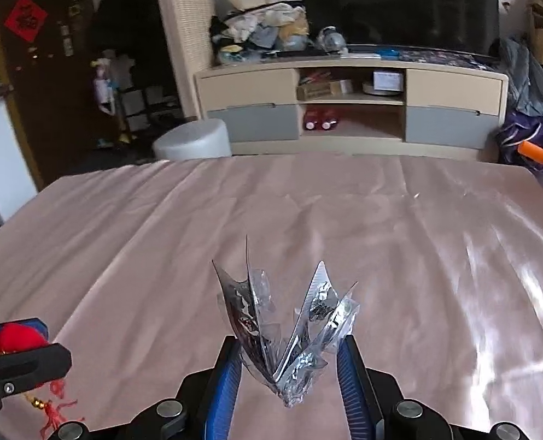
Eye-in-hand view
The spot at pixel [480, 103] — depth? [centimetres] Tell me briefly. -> Depth: 124 cm.
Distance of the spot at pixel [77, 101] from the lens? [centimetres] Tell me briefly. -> Close to 209 cm.
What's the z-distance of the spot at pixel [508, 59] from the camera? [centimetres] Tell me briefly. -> Estimated at 125 cm.
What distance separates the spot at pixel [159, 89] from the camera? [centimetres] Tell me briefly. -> Looks like 198 cm.
